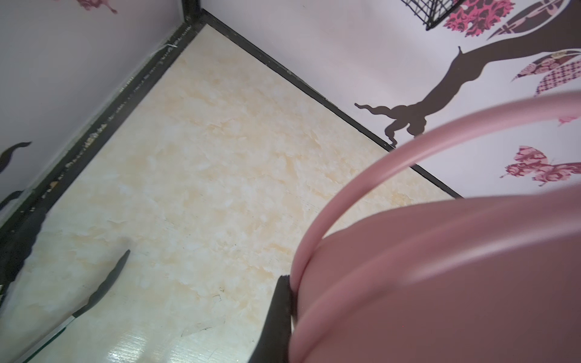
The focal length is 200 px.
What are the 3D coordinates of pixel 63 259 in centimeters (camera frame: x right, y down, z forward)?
(-34.4, 12.2, 30.2)

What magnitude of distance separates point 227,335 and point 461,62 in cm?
64.5

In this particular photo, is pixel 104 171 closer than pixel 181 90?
Yes

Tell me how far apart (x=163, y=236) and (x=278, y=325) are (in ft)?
1.215

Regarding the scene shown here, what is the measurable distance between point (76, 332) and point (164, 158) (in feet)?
0.867

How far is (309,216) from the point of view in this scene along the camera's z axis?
46.5cm

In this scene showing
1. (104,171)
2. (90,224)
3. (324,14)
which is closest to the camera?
(90,224)

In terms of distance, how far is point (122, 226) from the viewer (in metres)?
0.337

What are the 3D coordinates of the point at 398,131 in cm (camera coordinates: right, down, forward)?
(30.4, -11.1, 59.2)

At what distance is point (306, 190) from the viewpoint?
47.6cm

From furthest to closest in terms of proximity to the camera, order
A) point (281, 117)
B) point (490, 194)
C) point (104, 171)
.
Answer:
point (490, 194) → point (281, 117) → point (104, 171)

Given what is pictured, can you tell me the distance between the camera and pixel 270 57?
53.5 centimetres

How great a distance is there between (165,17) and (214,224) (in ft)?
1.395

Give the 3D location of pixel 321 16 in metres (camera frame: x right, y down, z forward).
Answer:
(0.056, -0.298, 0.415)

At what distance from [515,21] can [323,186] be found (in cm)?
41.5

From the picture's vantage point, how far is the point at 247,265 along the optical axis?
15.55 inches

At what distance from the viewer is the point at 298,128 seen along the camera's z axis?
50.5cm

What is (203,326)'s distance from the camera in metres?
0.348

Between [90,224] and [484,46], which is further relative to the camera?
[484,46]

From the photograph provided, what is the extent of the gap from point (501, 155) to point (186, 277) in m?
0.790

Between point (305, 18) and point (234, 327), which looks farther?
point (305, 18)

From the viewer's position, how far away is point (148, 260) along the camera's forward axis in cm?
34.0

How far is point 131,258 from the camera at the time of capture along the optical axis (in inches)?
13.08
